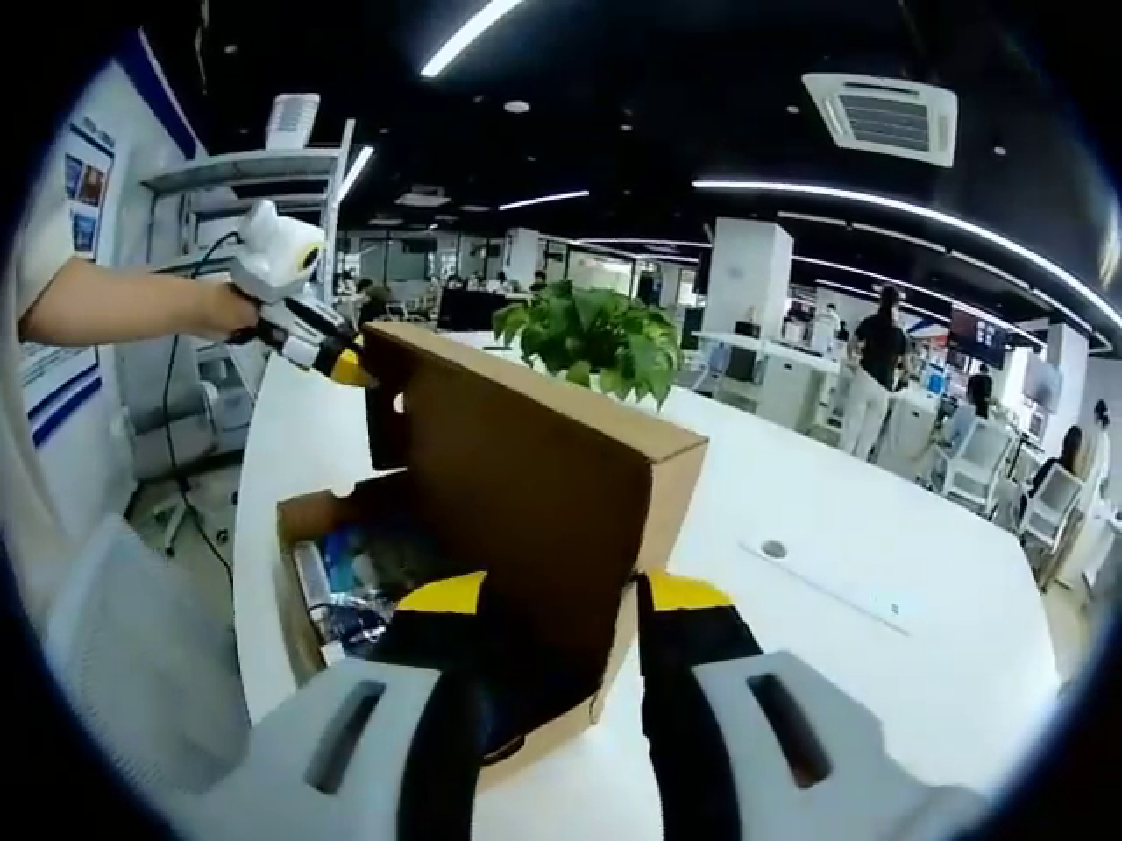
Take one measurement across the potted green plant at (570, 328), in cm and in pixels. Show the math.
True size ≈ 36.3 cm
Endpoints: (506, 307), (680, 366)
Size in the image = √((680 − 506)² + (366 − 307)²) = 184 px
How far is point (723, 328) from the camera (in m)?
5.13
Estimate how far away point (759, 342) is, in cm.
338.5
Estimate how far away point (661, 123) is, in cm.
254.3
